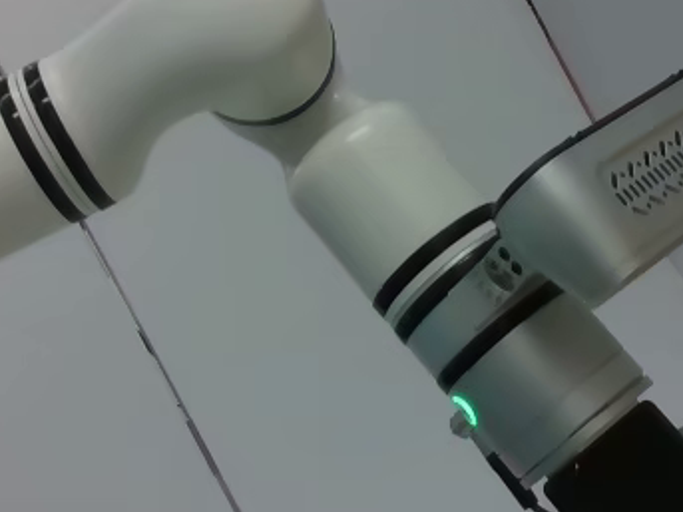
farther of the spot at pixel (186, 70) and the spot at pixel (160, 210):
the spot at pixel (160, 210)
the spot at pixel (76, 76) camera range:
429 mm
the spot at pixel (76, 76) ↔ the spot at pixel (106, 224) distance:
463 mm
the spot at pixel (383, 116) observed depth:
450 mm
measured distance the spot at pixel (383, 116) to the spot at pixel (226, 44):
68 mm
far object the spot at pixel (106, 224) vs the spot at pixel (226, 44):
the spot at pixel (106, 224)
